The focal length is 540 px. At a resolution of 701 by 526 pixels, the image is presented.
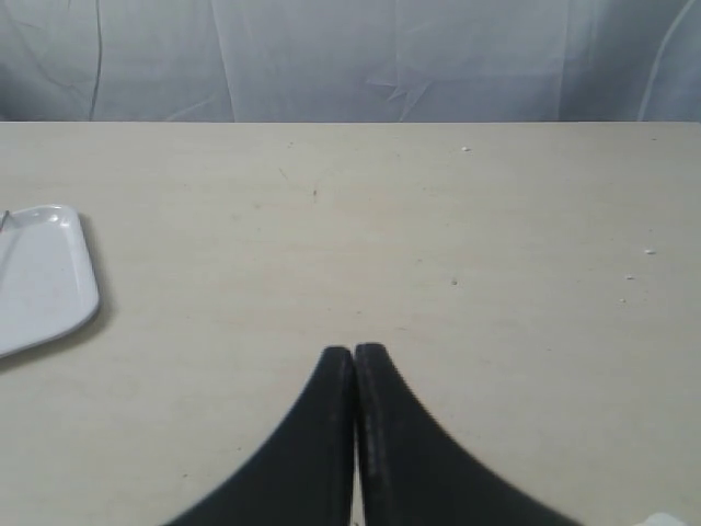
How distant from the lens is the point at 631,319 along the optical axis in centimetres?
37.4

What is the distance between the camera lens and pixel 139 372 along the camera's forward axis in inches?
13.80

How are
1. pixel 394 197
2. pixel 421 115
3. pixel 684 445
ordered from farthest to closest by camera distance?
pixel 421 115 → pixel 394 197 → pixel 684 445

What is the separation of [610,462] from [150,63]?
78.9cm

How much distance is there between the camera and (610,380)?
331mm

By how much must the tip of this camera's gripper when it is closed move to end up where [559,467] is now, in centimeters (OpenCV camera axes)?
(10.9, 8.5, 16.6)

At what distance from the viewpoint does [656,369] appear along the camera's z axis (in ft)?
1.107

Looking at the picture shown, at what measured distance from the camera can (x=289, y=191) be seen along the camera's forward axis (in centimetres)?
54.3

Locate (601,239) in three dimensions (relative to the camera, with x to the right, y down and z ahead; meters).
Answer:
(0.211, -0.001, 0.453)

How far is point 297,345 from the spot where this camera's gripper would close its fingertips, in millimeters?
250

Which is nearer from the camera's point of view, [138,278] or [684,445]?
[684,445]

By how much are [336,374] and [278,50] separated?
2.438ft

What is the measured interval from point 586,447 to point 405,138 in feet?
1.367

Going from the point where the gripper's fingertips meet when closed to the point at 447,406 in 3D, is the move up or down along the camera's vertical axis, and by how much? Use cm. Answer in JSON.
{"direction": "down", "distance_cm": 6.4}

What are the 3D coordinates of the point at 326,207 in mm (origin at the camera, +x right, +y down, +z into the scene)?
(-21, -31, 514)

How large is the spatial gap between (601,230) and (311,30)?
0.483 metres

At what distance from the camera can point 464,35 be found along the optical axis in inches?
28.49

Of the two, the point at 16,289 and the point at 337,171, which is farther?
the point at 337,171

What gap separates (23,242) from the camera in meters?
0.481

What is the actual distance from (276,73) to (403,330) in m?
0.542

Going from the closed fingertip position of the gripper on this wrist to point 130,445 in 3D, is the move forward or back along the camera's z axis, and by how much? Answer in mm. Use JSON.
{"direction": "forward", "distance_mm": 186}

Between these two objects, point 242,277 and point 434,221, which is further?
point 434,221

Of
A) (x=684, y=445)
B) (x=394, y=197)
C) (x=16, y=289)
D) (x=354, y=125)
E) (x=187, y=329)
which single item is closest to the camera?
(x=684, y=445)

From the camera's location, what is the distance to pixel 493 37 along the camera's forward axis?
0.719 m

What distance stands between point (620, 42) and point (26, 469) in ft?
2.486

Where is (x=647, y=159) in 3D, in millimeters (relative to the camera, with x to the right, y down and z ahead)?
(312, -84, 569)

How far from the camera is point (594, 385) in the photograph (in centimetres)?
32.9
